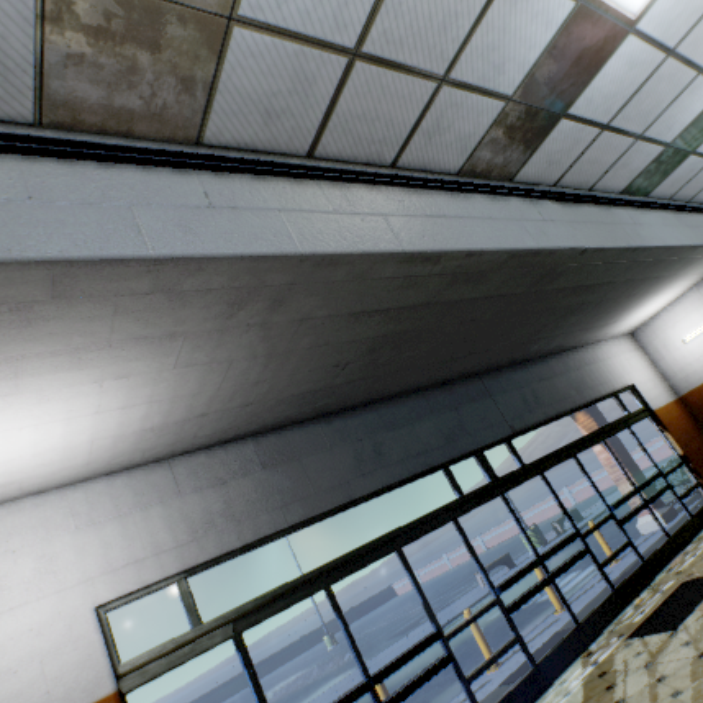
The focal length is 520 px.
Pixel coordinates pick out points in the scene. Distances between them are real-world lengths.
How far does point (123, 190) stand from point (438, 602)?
2621 centimetres

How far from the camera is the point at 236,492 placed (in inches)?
221

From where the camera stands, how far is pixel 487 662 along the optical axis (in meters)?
5.71

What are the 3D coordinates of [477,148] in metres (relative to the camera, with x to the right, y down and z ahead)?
(1.26, -1.99, 5.08)

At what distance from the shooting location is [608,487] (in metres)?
36.5

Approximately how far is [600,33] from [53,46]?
13.7 feet

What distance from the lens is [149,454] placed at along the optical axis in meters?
5.26

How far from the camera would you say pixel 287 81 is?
363 centimetres

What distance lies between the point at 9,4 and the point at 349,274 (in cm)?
233

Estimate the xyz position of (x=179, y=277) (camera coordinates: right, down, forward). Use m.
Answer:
(-1.00, -0.43, 3.27)

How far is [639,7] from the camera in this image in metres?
4.37

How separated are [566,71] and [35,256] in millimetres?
4505

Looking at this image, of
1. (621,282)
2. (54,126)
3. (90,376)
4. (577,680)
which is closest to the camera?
(54,126)

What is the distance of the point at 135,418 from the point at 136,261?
1.92 meters

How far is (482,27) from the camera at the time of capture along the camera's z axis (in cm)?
389

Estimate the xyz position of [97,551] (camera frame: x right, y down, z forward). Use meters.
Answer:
(-2.18, 1.75, 4.82)

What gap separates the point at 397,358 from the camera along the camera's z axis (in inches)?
238

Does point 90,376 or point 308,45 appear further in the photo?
point 90,376

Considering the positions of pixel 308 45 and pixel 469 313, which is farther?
pixel 469 313

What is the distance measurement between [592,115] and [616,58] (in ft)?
2.20

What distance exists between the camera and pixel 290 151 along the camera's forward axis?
4.16 metres

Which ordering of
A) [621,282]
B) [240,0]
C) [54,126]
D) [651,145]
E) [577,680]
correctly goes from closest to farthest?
[240,0], [54,126], [577,680], [651,145], [621,282]
